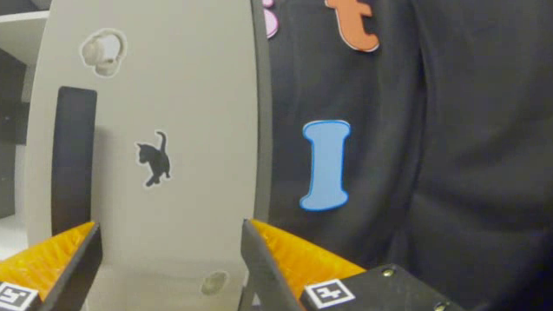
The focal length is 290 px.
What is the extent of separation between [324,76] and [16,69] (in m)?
0.922

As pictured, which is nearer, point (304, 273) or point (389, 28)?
point (304, 273)

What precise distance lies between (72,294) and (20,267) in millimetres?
26

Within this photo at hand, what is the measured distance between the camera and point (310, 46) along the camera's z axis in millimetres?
912

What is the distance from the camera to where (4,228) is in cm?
34.7

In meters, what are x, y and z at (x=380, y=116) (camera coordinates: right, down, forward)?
(0.387, -0.134, 0.956)

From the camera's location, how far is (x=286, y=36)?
0.894 m

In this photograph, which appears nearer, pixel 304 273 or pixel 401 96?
pixel 304 273

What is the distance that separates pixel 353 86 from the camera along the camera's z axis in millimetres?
938

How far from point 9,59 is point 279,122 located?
0.789 metres

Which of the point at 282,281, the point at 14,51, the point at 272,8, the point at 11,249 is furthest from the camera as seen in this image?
the point at 272,8

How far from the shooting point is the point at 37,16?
0.271 m

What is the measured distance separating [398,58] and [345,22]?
0.263m

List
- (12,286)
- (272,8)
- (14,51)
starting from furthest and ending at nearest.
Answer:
1. (272,8)
2. (14,51)
3. (12,286)

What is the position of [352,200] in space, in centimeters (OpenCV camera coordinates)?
(27.5, 17.8, 94.2)

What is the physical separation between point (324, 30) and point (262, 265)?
3.252 feet

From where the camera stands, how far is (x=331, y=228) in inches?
36.63

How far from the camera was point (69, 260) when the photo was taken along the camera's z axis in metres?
0.090

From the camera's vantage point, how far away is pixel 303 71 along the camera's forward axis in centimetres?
90.5

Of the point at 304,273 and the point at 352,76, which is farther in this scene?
the point at 352,76

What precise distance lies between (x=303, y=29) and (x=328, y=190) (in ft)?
2.057

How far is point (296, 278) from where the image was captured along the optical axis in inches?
4.25

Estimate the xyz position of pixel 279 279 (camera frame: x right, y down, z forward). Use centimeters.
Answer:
(0.6, 5.7, 10.6)
